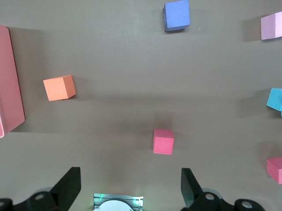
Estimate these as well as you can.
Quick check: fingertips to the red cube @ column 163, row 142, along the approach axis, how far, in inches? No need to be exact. The gripper's remaining advance to be level with the red cube @ column 163, row 142 is 14 in.
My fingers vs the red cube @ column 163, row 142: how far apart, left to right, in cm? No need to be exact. Taken left-right from the claw, the red cube @ column 163, row 142 is located 7 cm right.
